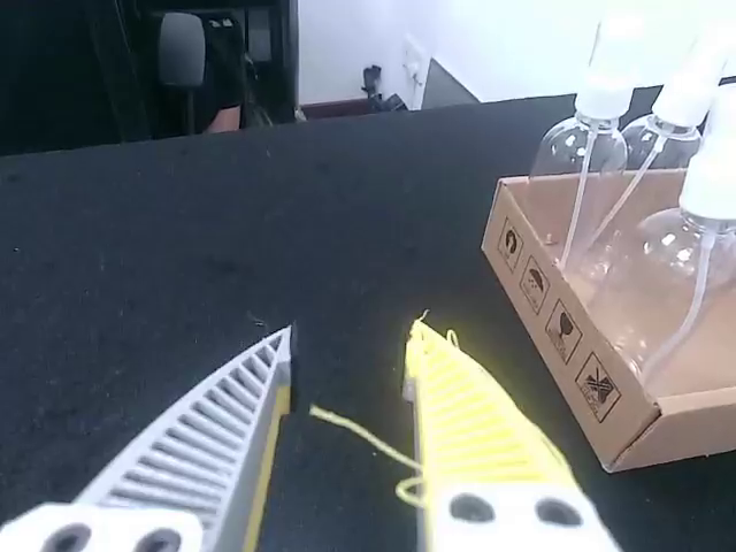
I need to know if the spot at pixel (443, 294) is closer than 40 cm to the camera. yes
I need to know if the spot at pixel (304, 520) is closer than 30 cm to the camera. yes
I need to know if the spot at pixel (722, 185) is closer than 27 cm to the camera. yes
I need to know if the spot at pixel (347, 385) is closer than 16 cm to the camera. no
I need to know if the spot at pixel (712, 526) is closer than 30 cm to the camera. yes
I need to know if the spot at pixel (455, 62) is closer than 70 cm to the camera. no
